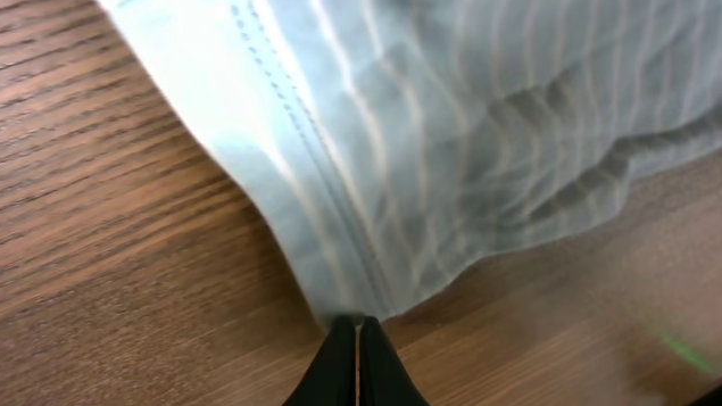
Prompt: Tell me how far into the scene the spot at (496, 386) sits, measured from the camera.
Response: Roughly 17.7 cm.

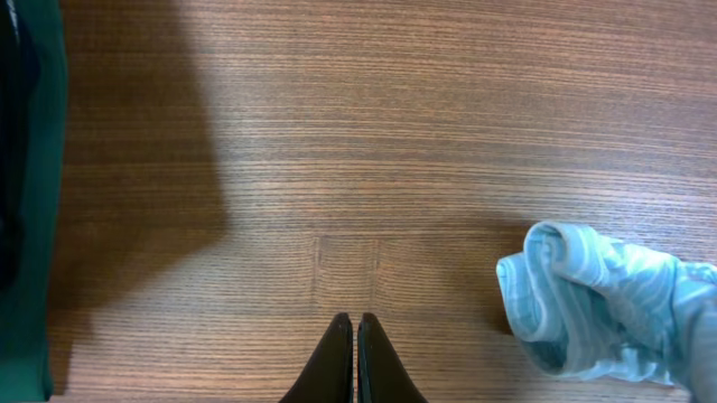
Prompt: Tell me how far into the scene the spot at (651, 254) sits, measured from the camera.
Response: Roughly 20.6 cm.

